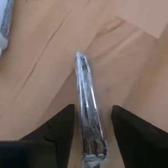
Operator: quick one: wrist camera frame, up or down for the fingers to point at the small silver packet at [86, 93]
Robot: Up.
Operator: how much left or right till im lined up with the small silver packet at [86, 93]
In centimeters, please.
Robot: Left: 0.8 cm.
